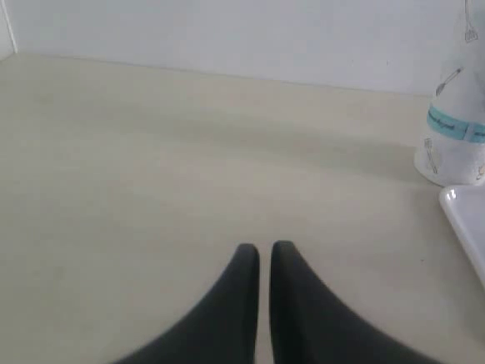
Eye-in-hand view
1. Would a leftward sideways sweep of the gripper, in the camera's view, be the direction that could clip the roll?
no
2. If a left-to-right scan line sweeps across the photo, does it pass the gripper after or before the roll?
before
